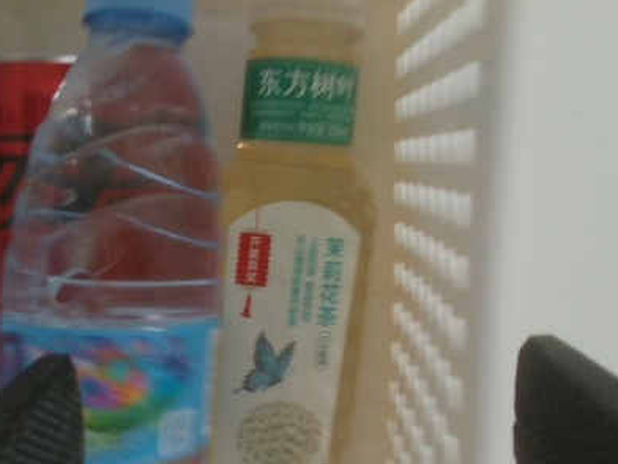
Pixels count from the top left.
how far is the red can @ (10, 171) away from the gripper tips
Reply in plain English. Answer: 162 mm, roughly.
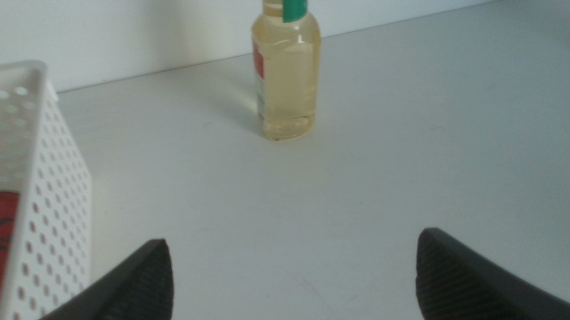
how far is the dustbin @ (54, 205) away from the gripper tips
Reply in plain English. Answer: 255 mm, roughly.
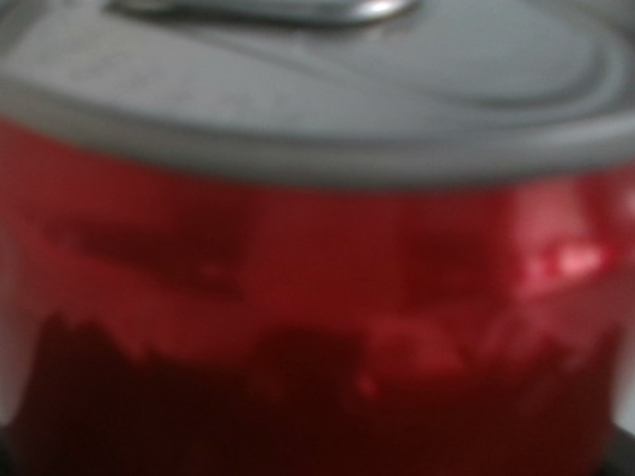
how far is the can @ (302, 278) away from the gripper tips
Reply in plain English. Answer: 178 mm, roughly.
